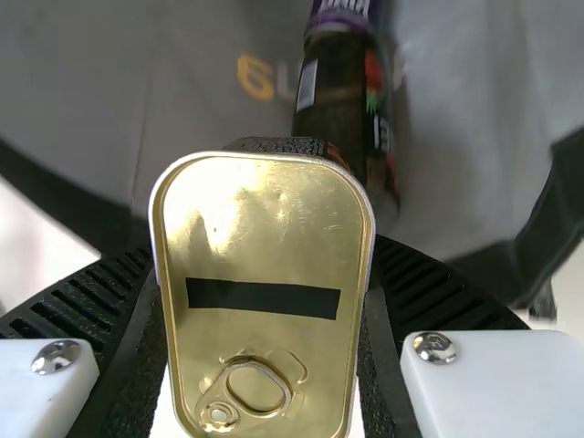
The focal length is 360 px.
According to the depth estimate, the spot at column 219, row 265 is 4 inches from the camera.
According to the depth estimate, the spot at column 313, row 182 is 3 inches from the camera.
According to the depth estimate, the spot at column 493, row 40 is 11 inches from the camera.
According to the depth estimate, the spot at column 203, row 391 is 4 inches from the camera.
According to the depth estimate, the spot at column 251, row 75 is 12 inches from the camera.
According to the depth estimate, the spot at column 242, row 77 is 12 inches from the camera.
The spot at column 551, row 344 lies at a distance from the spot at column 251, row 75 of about 11 inches.
